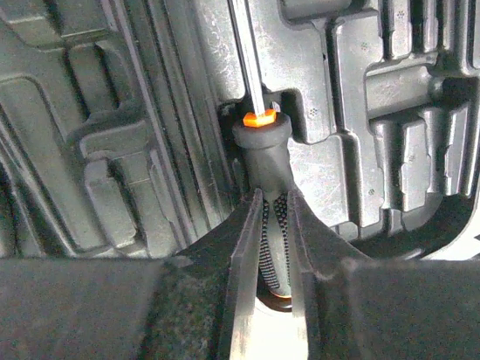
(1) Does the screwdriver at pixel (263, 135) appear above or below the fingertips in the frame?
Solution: above
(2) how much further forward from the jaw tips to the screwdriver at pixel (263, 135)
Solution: 1.1 centimeters
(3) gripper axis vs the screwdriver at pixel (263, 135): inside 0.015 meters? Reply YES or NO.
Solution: NO
